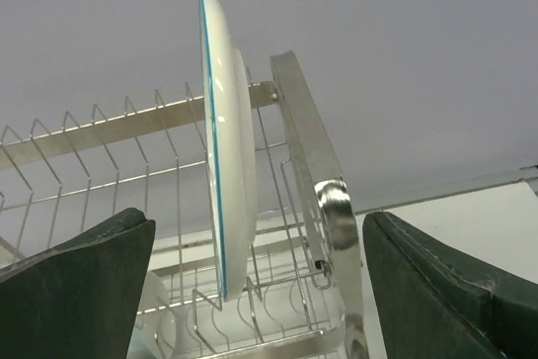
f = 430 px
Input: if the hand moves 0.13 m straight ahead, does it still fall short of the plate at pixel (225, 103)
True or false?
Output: false
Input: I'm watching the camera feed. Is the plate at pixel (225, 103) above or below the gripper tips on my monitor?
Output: above
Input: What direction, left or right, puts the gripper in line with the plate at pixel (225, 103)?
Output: left
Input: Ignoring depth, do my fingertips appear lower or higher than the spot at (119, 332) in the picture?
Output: higher
